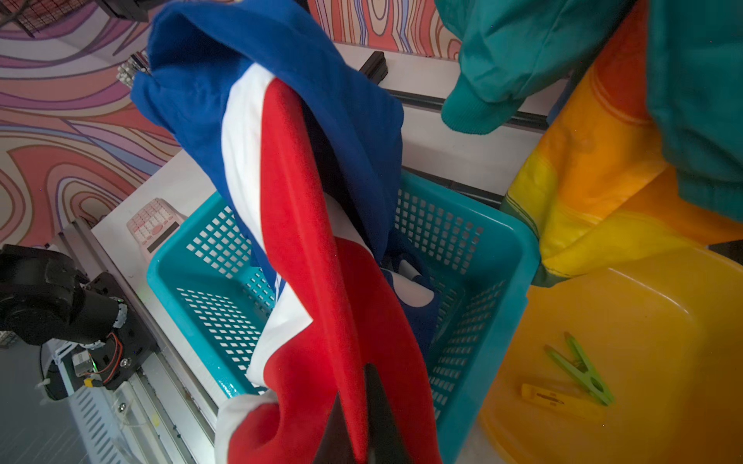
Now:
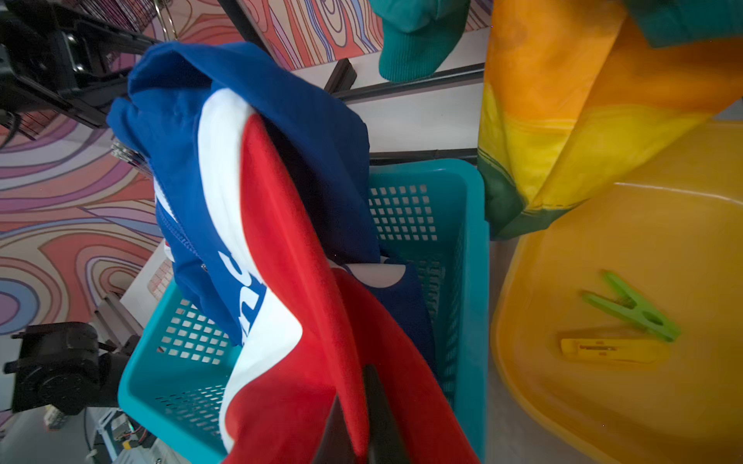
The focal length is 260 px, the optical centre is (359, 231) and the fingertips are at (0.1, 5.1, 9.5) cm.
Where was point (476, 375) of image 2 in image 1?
[469, 409]
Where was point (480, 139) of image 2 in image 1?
[513, 189]
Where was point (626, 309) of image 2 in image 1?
[578, 371]
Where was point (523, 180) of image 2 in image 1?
[544, 243]
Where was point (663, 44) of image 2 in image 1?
[690, 201]
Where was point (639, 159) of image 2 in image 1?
[634, 255]
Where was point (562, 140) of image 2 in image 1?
[586, 229]
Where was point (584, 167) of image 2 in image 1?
[594, 250]
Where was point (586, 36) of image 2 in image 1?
[635, 166]
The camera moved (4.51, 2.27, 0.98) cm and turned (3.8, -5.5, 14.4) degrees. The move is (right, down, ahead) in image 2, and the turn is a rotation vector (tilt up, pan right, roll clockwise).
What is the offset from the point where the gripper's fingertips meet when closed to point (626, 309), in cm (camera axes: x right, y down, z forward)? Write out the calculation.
In image 1: (578, 371)
Lens distortion: small
Corrected for the turn = (578, 371) rotated by (-3.8, 5.5, -14.4) degrees = (669, 338)
Disparity in x = 669 - 626 = 43 px
Pixels from centre = 669 - 359 = 310 px
Depth = (focal length × move right - pixels from centre × move ahead) / disparity = (260 × 4.51 - 310 × 0.98) / 43 = (1172.6 - 303.8) / 43 = 868.8 / 43 = 20.2 cm
Right of the camera ≈ 20.8 cm
Down from the camera ≈ 5.6 cm
From the fingertips = (right, down, depth) - fingertips = (20.8, 5.6, 20.2) - (0.1, 5.1, 9.5) = (20.7, 0.5, 10.7) cm
If I closed now, would that point be between the fingertips? no
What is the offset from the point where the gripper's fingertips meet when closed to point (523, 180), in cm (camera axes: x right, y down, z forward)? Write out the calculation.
In image 1: (544, 243)
Lens distortion: small
Corrected for the turn = (544, 243) rotated by (-3.8, 5.5, -14.4) degrees = (583, 208)
Disparity in x = 583 - 523 = 60 px
Pixels from centre = 583 - 359 = 224 px
Depth = (focal length × move right - pixels from centre × move ahead) / disparity = (260 × 4.51 - 224 × 0.98) / 60 = (1172.6 - 219.52) / 60 = 953.08 / 60 = 15.9 cm
Right of the camera ≈ 10.1 cm
Down from the camera ≈ -2.9 cm
From the fingertips = (right, down, depth) - fingertips = (10.1, -2.9, 15.9) - (0.1, 5.1, 9.5) = (10.0, -8.0, 6.4) cm
If I closed now, would that point be between the fingertips? no
